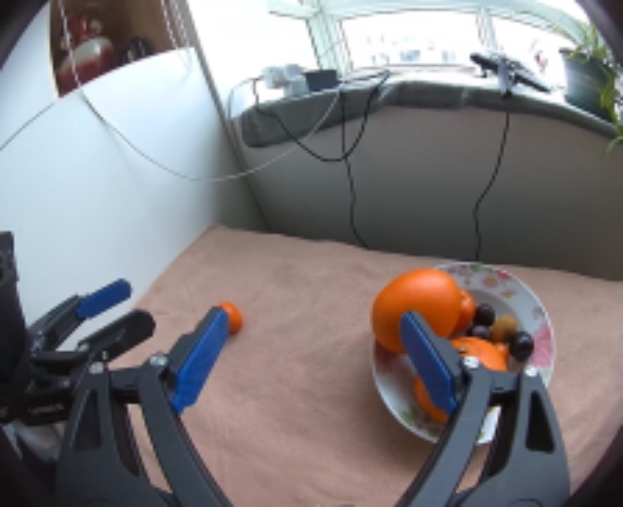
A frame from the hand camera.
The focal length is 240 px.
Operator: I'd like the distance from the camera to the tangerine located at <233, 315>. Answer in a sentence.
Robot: Measured from the camera, the tangerine located at <233, 315> is 26.0 cm away.
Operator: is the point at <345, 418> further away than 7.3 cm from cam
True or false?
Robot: True.
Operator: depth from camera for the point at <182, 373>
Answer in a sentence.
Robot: The point at <182, 373> has a depth from the camera of 6.4 cm.
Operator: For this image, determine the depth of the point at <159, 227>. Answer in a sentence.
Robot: Along the camera's viewing axis, the point at <159, 227> is 37.2 cm out.
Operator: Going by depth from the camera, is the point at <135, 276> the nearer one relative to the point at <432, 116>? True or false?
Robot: False.
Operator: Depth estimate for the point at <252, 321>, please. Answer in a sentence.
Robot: The range from the camera to the point at <252, 321> is 27.5 cm.
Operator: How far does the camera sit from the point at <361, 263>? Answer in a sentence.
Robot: Looking through the camera, the point at <361, 263> is about 30.0 cm away.
